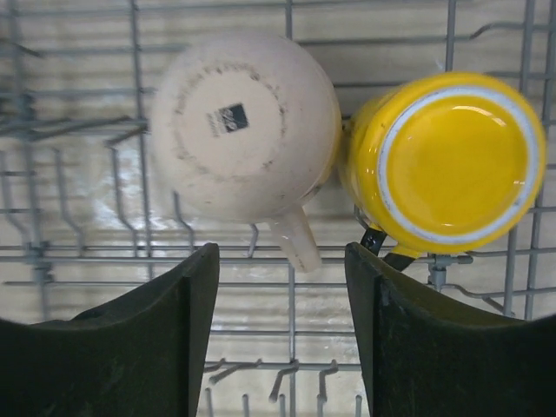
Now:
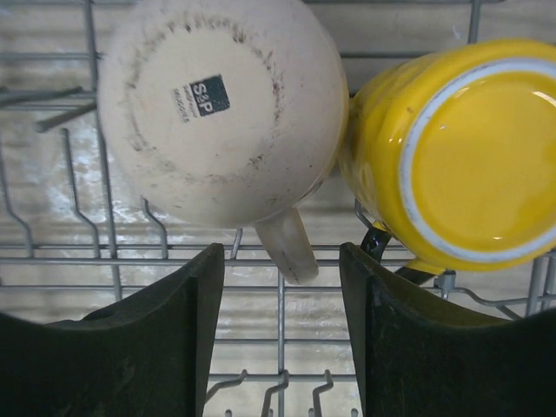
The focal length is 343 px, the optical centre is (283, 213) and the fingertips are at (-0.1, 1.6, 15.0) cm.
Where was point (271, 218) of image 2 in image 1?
[280, 213]
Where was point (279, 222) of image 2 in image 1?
[287, 217]
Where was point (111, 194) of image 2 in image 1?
[148, 204]
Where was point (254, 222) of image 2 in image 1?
[267, 217]
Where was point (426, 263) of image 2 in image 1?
[405, 247]
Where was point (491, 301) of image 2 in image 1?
[477, 293]
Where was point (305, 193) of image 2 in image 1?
[306, 192]
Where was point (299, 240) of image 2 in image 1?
[304, 233]
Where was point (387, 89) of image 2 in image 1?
[369, 110]
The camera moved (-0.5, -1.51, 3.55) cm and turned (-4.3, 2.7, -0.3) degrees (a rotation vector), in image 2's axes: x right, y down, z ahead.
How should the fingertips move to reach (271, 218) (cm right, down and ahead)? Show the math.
Match in image 1: (280, 213)
Lens distortion: small
With the camera's turn undone = (280, 213) rotated by (4.3, -2.7, 0.3) degrees = (264, 187)
Disparity in y = 187 - 218 = -31 px
Pixels from centre = 187 - 213 = -26 px
Depth = (focal length * move down - pixels from centre * move ahead) / disparity = (343 * (-1.51) - (-26) * 3.55) / (-31) = (-517.93 - (-92.3)) / (-31) = -425.63 / (-31) = 13.7 cm
Right of the camera = (x - centre x) * depth / focal length = (271 - 283) * 13.7 / 343 = -0.5 cm
Down from the camera = (y - centre y) * depth / focal length = (218 - 213) * 13.7 / 343 = 0.2 cm
From the fingertips = (right, down, depth) - fingertips = (-0.5, 0.2, 13.7) - (-0.1, 1.6, 15.0) = (-0.4, -1.4, -1.3) cm
Is that point where the fingertips would close? no
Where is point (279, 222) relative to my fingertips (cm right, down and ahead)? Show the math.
Match in image 1: (287, 217)
Lens distortion: small
With the camera's turn undone = (287, 217) rotated by (4.3, -2.7, 0.3) degrees = (271, 191)
Disparity in y = 191 - 222 = -31 px
Pixels from centre = 191 - 213 = -22 px
Depth = (focal length * move down - pixels from centre * move ahead) / disparity = (343 * (-1.51) - (-22) * 3.55) / (-31) = (-517.93 - (-78.1)) / (-31) = -439.83 / (-31) = 14.2 cm
Right of the camera = (x - centre x) * depth / focal length = (279 - 283) * 14.2 / 343 = -0.2 cm
Down from the camera = (y - centre y) * depth / focal length = (222 - 213) * 14.2 / 343 = 0.4 cm
From the fingertips = (right, down, depth) - fingertips = (-0.2, 0.4, 14.2) - (-0.1, 1.6, 15.0) = (-0.1, -1.2, -0.8) cm
Is that point where the fingertips would close? maybe
